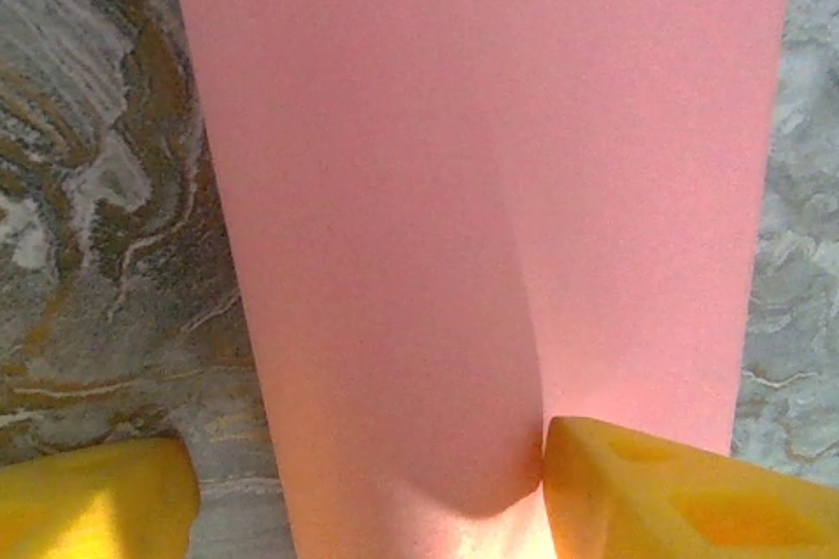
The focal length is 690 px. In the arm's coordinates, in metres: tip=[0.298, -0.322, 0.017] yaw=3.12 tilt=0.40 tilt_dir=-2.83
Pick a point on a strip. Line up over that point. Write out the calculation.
Strip: pixel (473, 128)
Going straight down, the gripper lands at: (351, 457)
Offset right in the image ≈ 0.016 m
Offset up in the image ≈ 0.044 m
Image right, in the arm's axes = (cos(yaw), sin(yaw)) = (cos(3.12), sin(3.12)) = (-1.000, 0.022)
Image up, in the arm's axes = (-sin(yaw), cos(yaw)) = (-0.022, -1.000)
Move = offset right × image right + offset up × image up = 0.016 × (-1.000, 0.022) + 0.044 × (-0.022, -1.000) = (-0.017, -0.044) m
Target = tip + move = (0.298, -0.322) + (-0.017, -0.044) = (0.281, -0.366) m
Length of the move = √((-0.017)² + (-0.044)²) = 0.047 m
Already lined up (within 0.02 m)? 0.047 ≥ 0.02, so no
